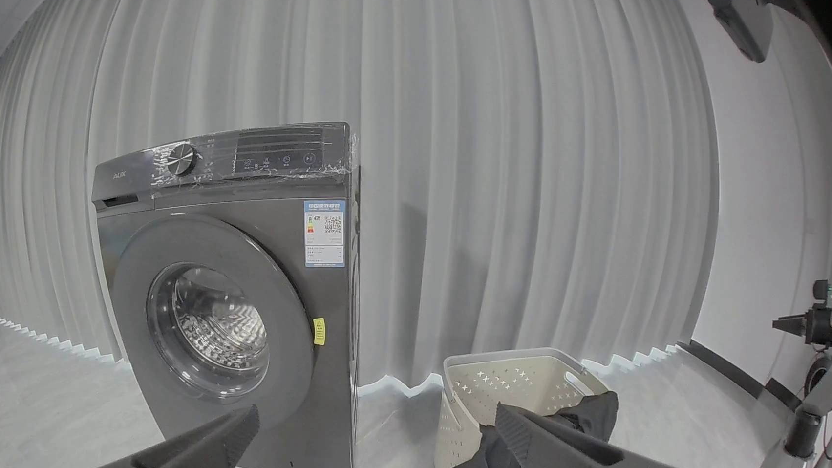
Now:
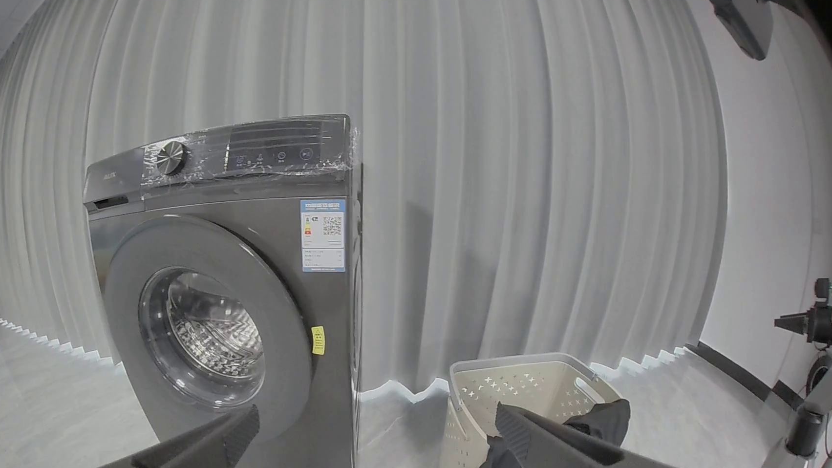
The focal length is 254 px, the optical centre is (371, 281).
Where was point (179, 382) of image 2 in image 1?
[185, 374]
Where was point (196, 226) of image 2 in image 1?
[206, 224]
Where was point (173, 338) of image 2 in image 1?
[178, 332]
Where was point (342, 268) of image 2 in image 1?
[342, 264]
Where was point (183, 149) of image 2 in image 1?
[193, 152]
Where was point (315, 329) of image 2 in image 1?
[317, 321]
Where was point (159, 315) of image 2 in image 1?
[164, 309]
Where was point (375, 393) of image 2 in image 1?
[372, 387]
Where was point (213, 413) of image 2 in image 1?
[218, 405]
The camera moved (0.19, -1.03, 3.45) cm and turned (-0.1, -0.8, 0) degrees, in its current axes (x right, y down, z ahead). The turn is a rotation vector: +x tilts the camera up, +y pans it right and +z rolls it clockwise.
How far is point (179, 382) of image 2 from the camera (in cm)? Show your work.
Match in image 1: (185, 374)
Lens distortion: too large to triangulate
Depth by eye ≈ 47.1 cm
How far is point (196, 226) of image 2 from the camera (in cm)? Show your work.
Match in image 1: (206, 224)
Lens distortion: too large to triangulate
Depth by eye ≈ 33.6 cm
